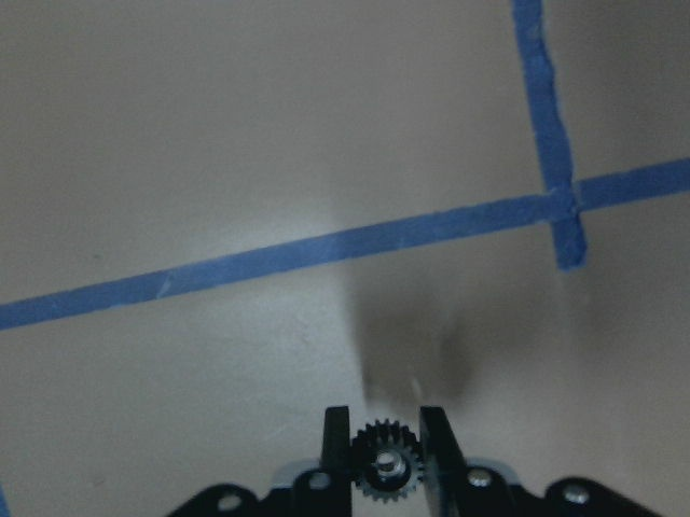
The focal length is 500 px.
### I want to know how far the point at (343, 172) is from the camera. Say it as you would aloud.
Seven inches.

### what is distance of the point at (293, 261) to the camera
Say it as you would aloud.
Seven inches.

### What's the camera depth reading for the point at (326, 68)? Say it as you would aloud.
Six inches.

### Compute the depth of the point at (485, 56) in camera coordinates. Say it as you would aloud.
Six inches.

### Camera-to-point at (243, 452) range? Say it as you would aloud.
Seven inches.

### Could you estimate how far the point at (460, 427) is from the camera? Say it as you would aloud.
Seven inches.

